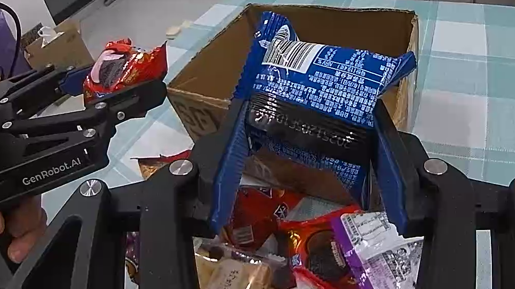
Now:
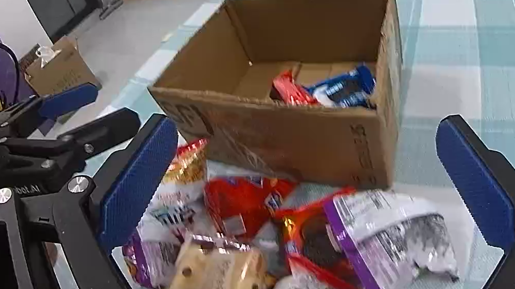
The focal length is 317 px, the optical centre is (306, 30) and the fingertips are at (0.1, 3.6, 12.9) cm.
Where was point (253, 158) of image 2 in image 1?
[261, 167]
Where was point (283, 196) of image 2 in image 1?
[289, 209]
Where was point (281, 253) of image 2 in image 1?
[287, 267]
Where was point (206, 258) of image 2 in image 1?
[213, 266]
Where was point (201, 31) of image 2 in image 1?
[222, 34]
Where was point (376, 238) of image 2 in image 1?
[382, 258]
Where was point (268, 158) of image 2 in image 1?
[276, 169]
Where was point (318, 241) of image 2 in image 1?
[321, 255]
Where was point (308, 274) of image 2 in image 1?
[313, 287]
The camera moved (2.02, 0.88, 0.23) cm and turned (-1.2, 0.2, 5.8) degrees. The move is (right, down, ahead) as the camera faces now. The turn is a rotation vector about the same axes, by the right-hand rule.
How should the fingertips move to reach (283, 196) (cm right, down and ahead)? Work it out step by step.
In image 1: (289, 209)
Lens distortion: too large to triangulate
Depth by eye ≈ 25.2 cm
Right of the camera ≈ -2.1 cm
Down from the camera ≈ 14.7 cm
Offset = (right, down, depth) - fingertips = (-2.1, 14.7, 25.2) - (0.1, 3.6, 12.9) = (-2.2, 11.1, 12.3) cm
If I closed now, would that point be between the fingertips? no
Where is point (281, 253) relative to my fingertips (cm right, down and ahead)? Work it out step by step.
In image 1: (287, 267)
Lens distortion: too large to triangulate
Depth by eye ≈ 18.8 cm
Right of the camera ≈ -1.9 cm
Down from the camera ≈ 16.3 cm
Offset = (right, down, depth) - fingertips = (-1.9, 16.3, 18.8) - (0.1, 3.6, 12.9) = (-2.0, 12.7, 5.9) cm
If I closed now, would that point be between the fingertips? no
